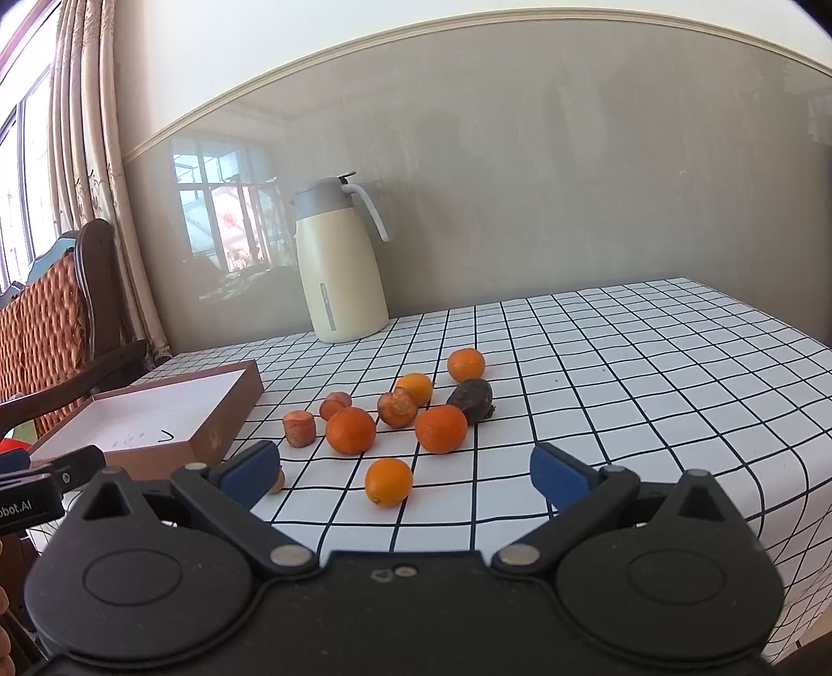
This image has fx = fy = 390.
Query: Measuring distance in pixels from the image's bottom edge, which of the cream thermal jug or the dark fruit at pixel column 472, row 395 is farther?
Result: the cream thermal jug
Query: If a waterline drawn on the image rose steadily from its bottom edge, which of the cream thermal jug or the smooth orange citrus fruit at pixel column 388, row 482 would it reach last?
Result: the cream thermal jug
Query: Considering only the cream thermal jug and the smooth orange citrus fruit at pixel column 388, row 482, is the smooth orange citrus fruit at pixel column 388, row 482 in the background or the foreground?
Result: the foreground
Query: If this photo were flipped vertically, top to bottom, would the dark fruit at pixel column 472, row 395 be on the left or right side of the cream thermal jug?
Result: right
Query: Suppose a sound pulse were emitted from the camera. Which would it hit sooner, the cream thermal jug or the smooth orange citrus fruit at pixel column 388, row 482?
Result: the smooth orange citrus fruit
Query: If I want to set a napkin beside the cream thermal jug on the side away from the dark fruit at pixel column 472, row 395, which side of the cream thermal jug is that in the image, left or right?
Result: left
